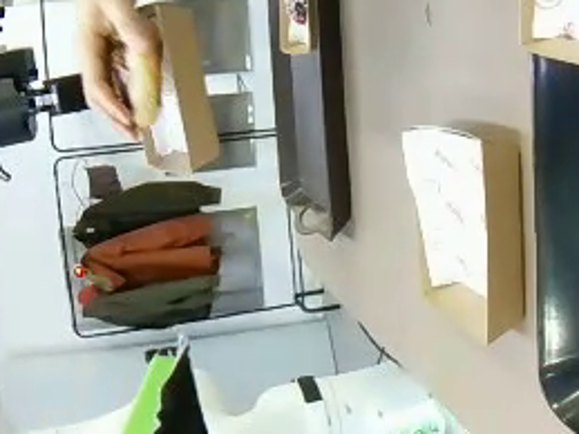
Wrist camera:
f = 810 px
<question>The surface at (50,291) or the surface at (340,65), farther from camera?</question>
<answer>surface at (50,291)</answer>
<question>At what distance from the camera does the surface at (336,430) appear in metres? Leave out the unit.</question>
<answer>1.11</answer>
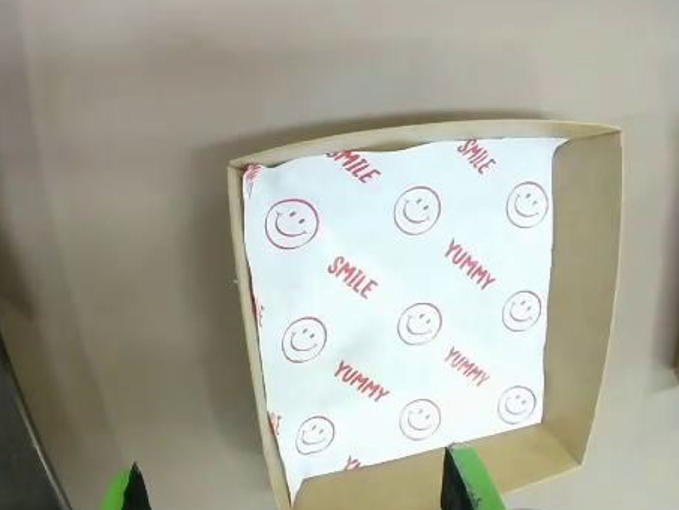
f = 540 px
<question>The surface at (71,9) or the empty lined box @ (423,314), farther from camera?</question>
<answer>empty lined box @ (423,314)</answer>
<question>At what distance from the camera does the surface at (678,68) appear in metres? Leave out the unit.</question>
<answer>0.20</answer>
